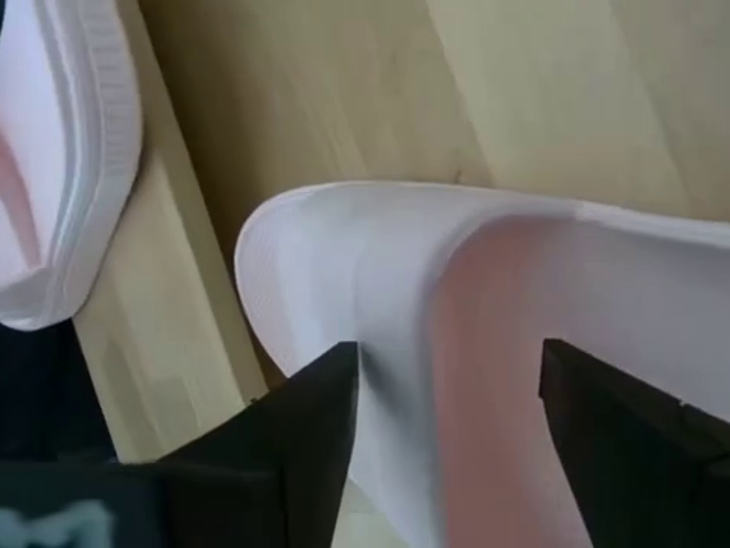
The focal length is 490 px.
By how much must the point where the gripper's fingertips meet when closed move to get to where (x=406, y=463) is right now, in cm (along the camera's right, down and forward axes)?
(-0.9, 2.4, 0.3)

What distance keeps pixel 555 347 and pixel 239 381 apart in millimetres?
134

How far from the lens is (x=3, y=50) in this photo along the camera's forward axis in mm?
210

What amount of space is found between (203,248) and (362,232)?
10.4 cm

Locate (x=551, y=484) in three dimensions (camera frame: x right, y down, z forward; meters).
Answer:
(0.059, 0.067, 0.151)

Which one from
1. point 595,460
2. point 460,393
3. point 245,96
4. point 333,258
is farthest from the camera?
point 245,96

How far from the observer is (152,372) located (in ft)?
0.830

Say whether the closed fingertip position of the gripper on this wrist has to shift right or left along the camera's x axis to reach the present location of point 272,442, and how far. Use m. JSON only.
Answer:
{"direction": "left", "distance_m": 0.030}

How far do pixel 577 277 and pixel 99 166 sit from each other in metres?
0.170

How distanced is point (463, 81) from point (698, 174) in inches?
2.84

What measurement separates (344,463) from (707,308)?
9.6cm

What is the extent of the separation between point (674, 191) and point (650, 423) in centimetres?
7.5

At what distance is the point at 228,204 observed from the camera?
257mm

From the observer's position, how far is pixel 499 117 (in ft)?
0.472

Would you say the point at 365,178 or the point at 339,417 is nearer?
the point at 339,417

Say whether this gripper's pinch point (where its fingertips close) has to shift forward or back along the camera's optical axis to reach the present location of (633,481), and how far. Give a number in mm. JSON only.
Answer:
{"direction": "back", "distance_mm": 40}

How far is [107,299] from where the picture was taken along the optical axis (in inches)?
10.98

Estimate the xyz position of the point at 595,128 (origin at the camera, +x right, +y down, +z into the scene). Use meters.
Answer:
(0.061, -0.038, 0.125)

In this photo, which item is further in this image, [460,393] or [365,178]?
[365,178]

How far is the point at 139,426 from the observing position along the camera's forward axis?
291 mm

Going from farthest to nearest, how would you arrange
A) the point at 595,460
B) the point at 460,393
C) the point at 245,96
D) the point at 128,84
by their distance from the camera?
the point at 245,96 → the point at 128,84 → the point at 460,393 → the point at 595,460

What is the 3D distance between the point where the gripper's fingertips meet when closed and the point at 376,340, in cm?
1.6

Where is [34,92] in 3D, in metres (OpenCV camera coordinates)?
(-0.125, -0.069, 0.195)

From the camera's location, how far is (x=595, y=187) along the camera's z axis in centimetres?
12.9

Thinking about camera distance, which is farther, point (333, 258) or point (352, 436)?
point (333, 258)

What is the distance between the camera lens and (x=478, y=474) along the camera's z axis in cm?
14.9

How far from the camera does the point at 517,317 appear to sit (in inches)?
5.46
